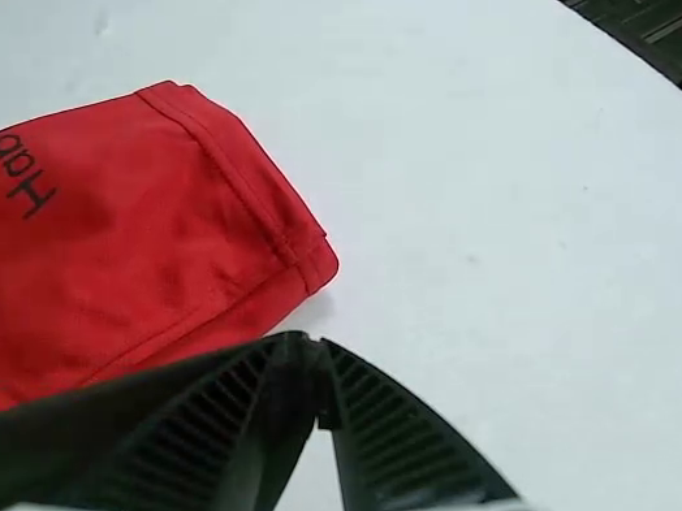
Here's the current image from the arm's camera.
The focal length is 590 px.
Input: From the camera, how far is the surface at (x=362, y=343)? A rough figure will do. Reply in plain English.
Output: The surface at (x=362, y=343) sits 25 centimetres from the camera.
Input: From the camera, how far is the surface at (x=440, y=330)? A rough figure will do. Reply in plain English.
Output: The surface at (x=440, y=330) sits 25 centimetres from the camera.
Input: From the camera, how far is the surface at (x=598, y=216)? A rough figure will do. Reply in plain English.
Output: The surface at (x=598, y=216) sits 29 centimetres from the camera.
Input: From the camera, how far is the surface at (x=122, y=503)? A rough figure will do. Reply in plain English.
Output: The surface at (x=122, y=503) sits 8 centimetres from the camera.
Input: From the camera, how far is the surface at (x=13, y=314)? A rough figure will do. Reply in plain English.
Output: The surface at (x=13, y=314) sits 21 centimetres from the camera.
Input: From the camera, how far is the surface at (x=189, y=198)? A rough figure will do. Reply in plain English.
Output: The surface at (x=189, y=198) sits 24 centimetres from the camera.
